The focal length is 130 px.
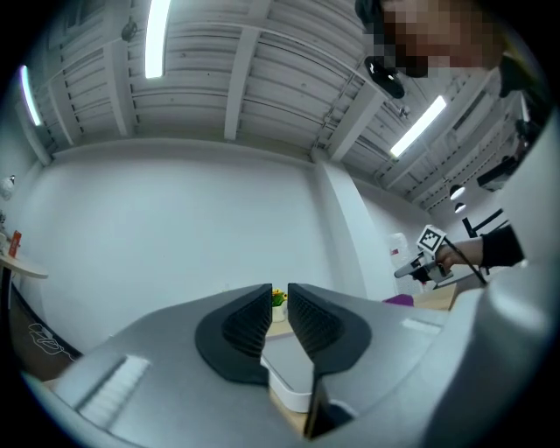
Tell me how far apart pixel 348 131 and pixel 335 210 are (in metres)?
1.21

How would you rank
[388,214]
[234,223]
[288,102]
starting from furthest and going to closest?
[388,214] → [288,102] → [234,223]

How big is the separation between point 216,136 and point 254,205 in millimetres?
1186

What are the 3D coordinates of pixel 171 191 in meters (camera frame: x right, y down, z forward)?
(-1.057, -0.294, 1.049)

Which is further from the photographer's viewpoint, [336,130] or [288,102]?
[336,130]

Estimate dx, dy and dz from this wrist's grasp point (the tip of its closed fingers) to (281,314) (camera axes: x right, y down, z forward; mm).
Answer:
(-1, 421, 477)

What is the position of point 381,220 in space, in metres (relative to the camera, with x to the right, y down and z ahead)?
(1.804, -0.009, 2.015)

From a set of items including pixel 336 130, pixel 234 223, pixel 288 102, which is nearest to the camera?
pixel 234 223

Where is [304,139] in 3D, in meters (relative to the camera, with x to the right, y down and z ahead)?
(0.417, -1.370, 1.973)

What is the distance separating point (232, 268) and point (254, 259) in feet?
0.62

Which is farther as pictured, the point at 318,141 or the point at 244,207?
the point at 318,141

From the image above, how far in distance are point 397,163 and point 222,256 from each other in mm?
3993

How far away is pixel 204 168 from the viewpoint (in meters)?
1.30

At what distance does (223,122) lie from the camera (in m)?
1.56

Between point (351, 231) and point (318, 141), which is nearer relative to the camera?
point (351, 231)

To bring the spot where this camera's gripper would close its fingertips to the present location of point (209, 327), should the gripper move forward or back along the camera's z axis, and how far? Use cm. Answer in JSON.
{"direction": "back", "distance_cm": 5.8}

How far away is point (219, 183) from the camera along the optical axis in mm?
1276

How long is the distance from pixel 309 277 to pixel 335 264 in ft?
1.20

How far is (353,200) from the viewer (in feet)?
5.16

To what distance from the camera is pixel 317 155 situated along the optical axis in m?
1.94

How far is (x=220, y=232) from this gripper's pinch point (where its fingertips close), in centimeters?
107.4

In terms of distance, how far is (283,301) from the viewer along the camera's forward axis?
62.7cm

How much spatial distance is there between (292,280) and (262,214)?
0.67 meters

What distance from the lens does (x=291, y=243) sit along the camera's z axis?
1242mm

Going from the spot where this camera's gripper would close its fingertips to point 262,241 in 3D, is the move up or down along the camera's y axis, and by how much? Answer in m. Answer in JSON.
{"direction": "down", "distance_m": 0.128}

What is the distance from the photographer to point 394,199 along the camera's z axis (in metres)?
2.82

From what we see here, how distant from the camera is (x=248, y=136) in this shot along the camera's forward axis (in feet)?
5.73
